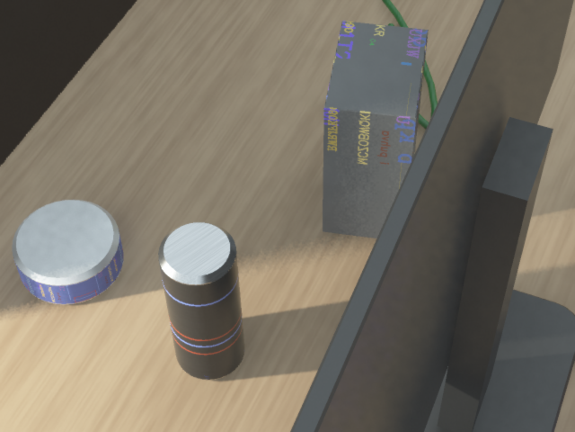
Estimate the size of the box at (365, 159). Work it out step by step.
Physical size ≈ 17.4 cm
Endpoints: (357, 235), (381, 25)
Apparent size = sqrt((381 - 357)^2 + (235 - 25)^2) = 211 px
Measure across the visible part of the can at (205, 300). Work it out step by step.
Physical size ≈ 5.2 cm
Endpoints: (166, 304), (240, 297)
Apparent size = sqrt((240 - 166)^2 + (304 - 297)^2) = 74 px
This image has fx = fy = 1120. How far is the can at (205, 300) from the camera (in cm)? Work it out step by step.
Distance from the camera = focal length * physical size / apparent size = 1120 * 5.2 / 74 = 78.7 cm
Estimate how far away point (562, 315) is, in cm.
86.8
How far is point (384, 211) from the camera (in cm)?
89.9
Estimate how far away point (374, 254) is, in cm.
38.6
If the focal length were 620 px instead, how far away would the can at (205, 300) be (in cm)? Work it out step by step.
Distance from the camera = focal length * physical size / apparent size = 620 * 5.2 / 74 = 43.6 cm
